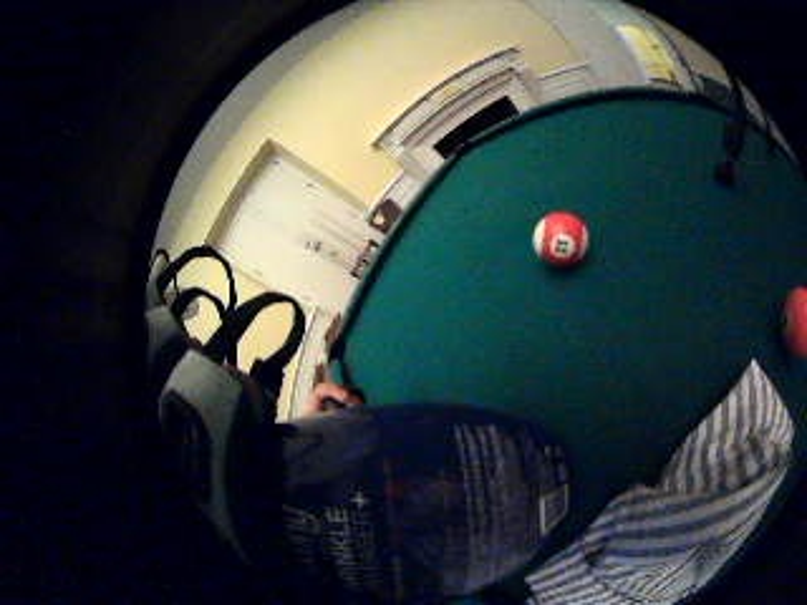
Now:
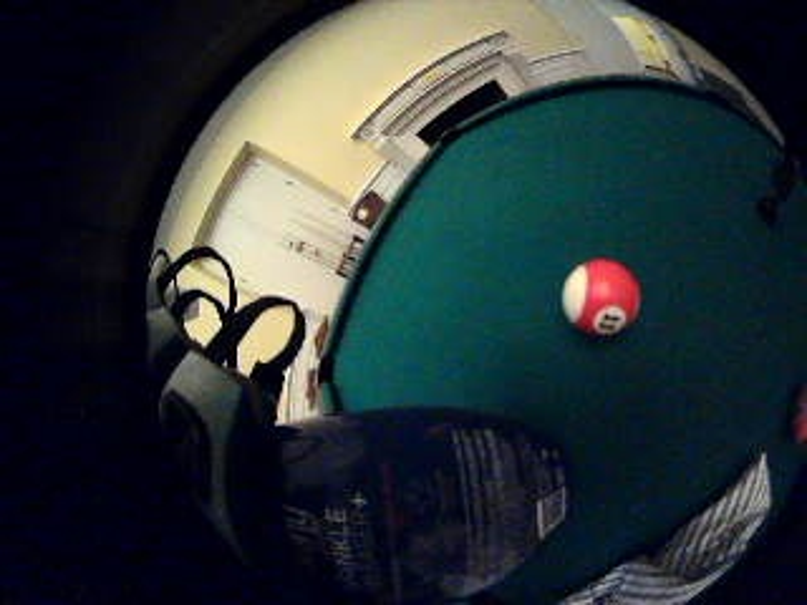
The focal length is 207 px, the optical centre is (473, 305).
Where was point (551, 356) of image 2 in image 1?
[531, 295]
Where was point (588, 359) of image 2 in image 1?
[559, 293]
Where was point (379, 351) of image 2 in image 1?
[393, 323]
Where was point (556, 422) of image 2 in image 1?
[535, 343]
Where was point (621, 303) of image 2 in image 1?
[570, 237]
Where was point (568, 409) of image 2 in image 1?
[545, 332]
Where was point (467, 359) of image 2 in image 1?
[468, 309]
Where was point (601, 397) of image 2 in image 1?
[570, 318]
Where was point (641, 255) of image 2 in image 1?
[601, 222]
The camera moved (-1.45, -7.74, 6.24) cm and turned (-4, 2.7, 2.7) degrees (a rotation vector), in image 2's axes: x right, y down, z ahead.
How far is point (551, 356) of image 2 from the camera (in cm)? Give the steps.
Same point in image 1: (531, 295)
Lens distortion: small
Without the rotation = (531, 295) rotated by (4, -2.7, -2.7) degrees = (520, 278)
Parallax in y = 278 - 356 = -78 px
Pixels from centre = 278 - 305 = -27 px
Depth = (focal length * move down - pixels from centre * move ahead) / parallax = (207 * (-7.74) - (-27) * 6.24) / (-78) = (-1602.18 - (-168.48)) / (-78) = -1433.7 / (-78) = 18.4 cm
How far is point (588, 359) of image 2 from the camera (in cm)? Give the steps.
Same point in image 1: (559, 293)
Lens distortion: too large to triangulate
Depth by eye ≈ 15.3 cm
